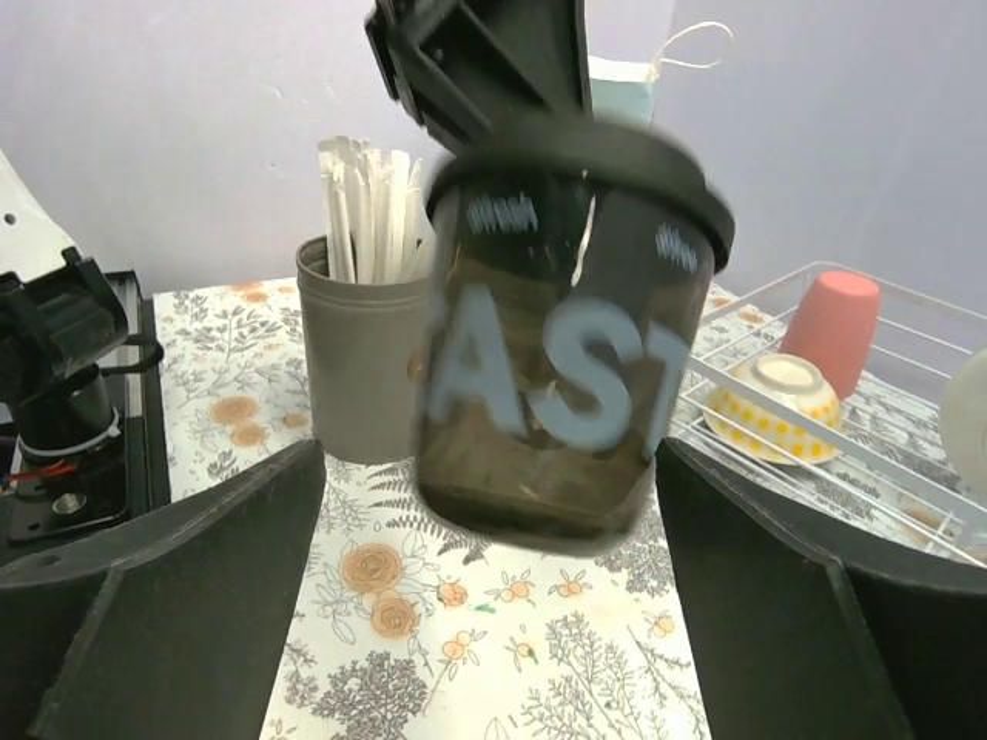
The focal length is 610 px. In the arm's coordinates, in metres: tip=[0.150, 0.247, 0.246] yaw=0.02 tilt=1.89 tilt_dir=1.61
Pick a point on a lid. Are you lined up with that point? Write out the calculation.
Lid: pixel (633, 158)
Where the gripper would land if it went straight down: (488, 454)
Error right in the image: about 0.029 m
Error up in the image: about 0.028 m
Image right, in the arm's axes = (cos(yaw), sin(yaw)) = (cos(0.02), sin(0.02)) = (1.000, 0.020)
Image up, in the arm's axes = (-sin(yaw), cos(yaw)) = (-0.020, 1.000)
Move = error right * image right + error up * image up = 0.029 * (1.000, 0.020) + 0.028 * (-0.020, 1.000) = (0.028, 0.029) m
Goal = tip + move = (0.150, 0.247) + (0.028, 0.029) = (0.178, 0.276) m
Distance to move = sqrt(0.028^2 + 0.029^2) = 0.040 m
Lined up (within 0.02 m)? 0.040 >= 0.02, so no
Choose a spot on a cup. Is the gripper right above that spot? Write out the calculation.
Cup: pixel (364, 330)
Where the gripper would land if it went straight down: (488, 454)
Error right in the image: about -0.081 m
Error up in the image: about 0.256 m
Image right, in the arm's axes = (cos(yaw), sin(yaw)) = (cos(0.02), sin(0.02)) = (1.000, 0.020)
Image up, in the arm's axes = (-sin(yaw), cos(yaw)) = (-0.020, 1.000)
Move = error right * image right + error up * image up = -0.081 * (1.000, 0.020) + 0.256 * (-0.020, 1.000) = (-0.086, 0.254) m
Goal = tip + move = (0.150, 0.247) + (-0.086, 0.254) = (0.064, 0.501) m
Distance to move = sqrt((-0.086)^2 + 0.254^2) = 0.268 m
Lined up (within 0.02 m)? 0.268 >= 0.02, so no
